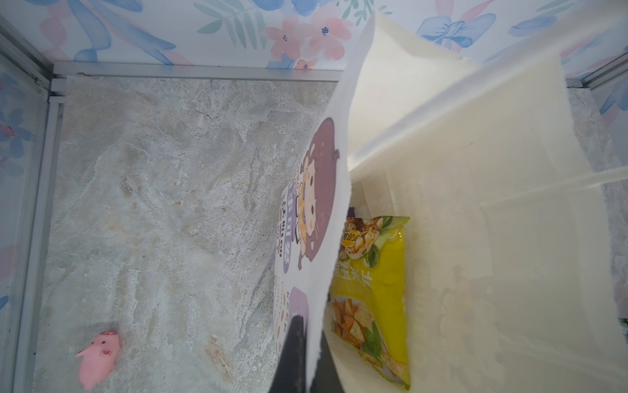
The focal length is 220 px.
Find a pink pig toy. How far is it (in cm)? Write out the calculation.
Position in the image: (99, 355)
Edge pixels: (88, 347), (110, 372)
Apparent size = √((110 - 88)² + (372 - 347)²) = 33 px
True size ≈ 3.7 cm
Distance = focal length · true size / apparent size = 220 · 3.7 / 33 = 24.7 cm
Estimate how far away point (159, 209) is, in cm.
31.1
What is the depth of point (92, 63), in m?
0.349
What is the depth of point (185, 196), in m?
0.322
